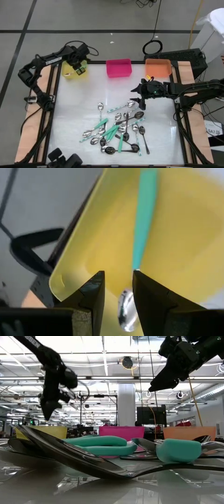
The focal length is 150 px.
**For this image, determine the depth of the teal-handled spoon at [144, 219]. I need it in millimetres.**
175 mm

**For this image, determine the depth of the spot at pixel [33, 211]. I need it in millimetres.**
1350 mm

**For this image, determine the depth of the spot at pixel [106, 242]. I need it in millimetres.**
206 mm

